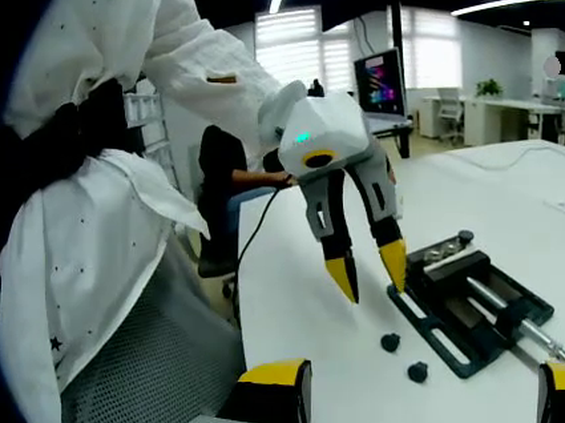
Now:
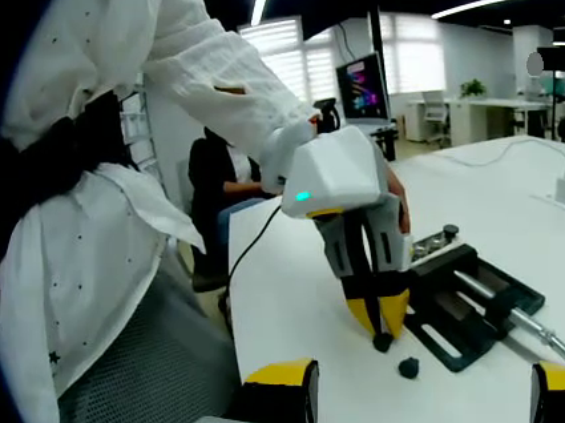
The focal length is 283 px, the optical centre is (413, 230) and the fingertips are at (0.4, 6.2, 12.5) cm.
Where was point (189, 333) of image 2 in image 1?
[193, 321]
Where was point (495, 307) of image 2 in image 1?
[505, 317]
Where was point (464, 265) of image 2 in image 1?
[477, 272]
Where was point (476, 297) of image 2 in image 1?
[487, 305]
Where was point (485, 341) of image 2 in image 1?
[494, 349]
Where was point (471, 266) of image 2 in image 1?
[483, 273]
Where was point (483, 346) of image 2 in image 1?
[491, 354]
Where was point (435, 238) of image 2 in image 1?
[449, 243]
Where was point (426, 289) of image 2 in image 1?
[438, 294]
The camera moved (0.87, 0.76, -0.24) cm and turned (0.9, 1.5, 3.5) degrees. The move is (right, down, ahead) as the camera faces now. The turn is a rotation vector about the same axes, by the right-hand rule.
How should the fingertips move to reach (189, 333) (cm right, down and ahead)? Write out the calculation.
Match in image 1: (193, 321)
Lens distortion: too large to triangulate
Estimated depth ~ 21.3 cm
Right of the camera ~ -23.4 cm
Down from the camera ~ 10.7 cm
From the fingertips = (right, down, depth) - fingertips = (-23.4, 10.7, 21.3) - (0.4, 6.2, 12.5) = (-23.8, 4.5, 8.8) cm
If I closed now, would that point be between the fingertips? no
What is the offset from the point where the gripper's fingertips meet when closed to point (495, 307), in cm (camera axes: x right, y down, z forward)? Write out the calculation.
Match in image 1: (505, 317)
Lens distortion: small
Corrected for the turn = (505, 317) rotated by (-0.9, -1.5, -3.5) degrees = (503, 316)
Shift in y = 316 - 307 = 9 px, too small to triangulate
Estimated depth ~ 24.1 cm
Right of the camera ~ 7.4 cm
Down from the camera ~ 7.0 cm
From the fingertips = (right, down, depth) - fingertips = (7.4, 7.0, 24.1) - (0.4, 6.2, 12.5) = (7.0, 0.8, 11.6) cm
If I closed now, would that point be between the fingertips? no
